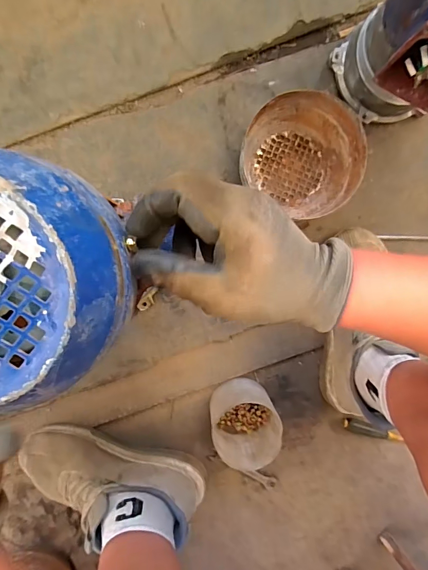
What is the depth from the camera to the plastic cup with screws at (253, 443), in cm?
60.3
